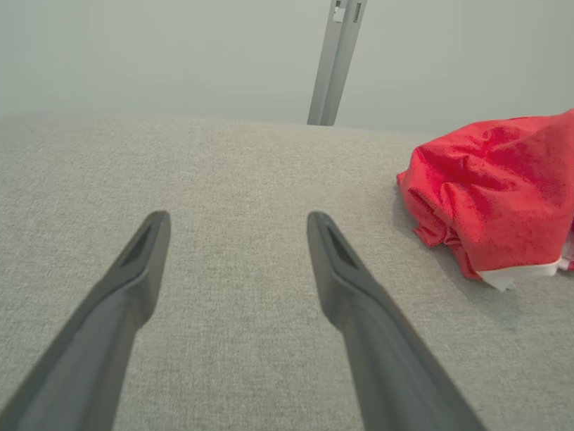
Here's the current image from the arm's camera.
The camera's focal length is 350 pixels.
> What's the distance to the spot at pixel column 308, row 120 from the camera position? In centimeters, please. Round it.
82
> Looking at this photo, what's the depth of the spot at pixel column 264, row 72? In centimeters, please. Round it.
73
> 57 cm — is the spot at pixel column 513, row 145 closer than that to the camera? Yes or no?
Yes.
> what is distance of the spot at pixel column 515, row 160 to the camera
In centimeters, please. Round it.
27
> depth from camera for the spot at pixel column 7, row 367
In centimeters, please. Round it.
16
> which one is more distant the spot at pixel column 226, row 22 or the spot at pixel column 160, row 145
spot at pixel column 226, row 22
